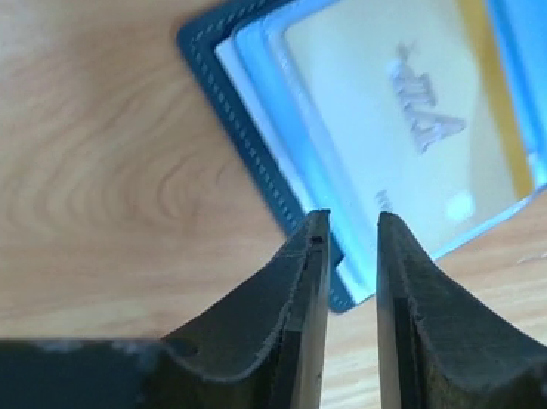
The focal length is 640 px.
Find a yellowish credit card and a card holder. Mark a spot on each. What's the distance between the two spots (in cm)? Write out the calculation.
Yellowish credit card: pixel (395, 49), depth: about 17.0 cm
Card holder: pixel (426, 78), depth: about 17.6 cm
Difference across the image: about 1.1 cm
Depth difference = 17.6 - 17.0 = 0.6 cm
Distance = sqrt(difference across the image^2 + depth difference^2) = sqrt(1.1^2 + 0.6^2) = 1.3 cm
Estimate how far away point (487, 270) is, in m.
0.226
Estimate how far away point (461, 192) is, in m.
0.195
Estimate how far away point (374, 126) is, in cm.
17.6
